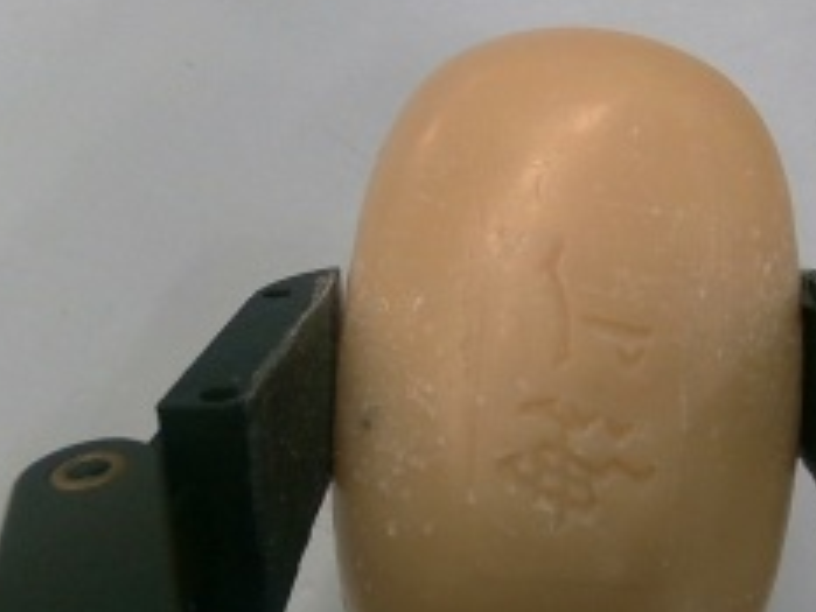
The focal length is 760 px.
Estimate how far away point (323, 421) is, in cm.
9.4
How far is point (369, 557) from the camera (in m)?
0.091
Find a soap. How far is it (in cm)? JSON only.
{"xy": [572, 351], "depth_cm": 8.5}
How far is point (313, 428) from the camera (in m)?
0.090
